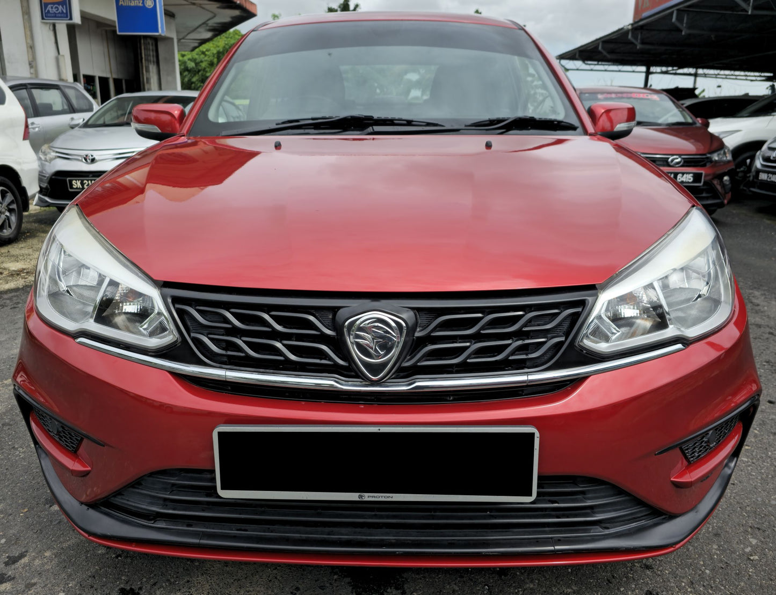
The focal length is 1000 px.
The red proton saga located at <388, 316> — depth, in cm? 194.9 centimeters
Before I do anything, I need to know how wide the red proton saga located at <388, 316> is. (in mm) 1463 millimeters
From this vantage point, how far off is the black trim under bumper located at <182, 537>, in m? 2.004 meters
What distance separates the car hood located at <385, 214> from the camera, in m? 2.169 meters
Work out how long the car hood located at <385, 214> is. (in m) 1.330 meters
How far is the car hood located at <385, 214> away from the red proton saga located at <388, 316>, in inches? 12.2 inches
